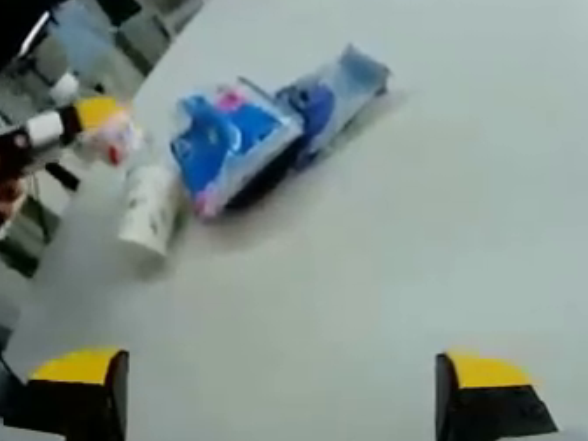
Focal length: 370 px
> Is the breadth of the blue wipes packet at pixel (238, 128) smaller than 200 mm? Yes or no?
Yes.
> What is the depth value of the blue wipes packet at pixel (238, 128)?
296 mm.
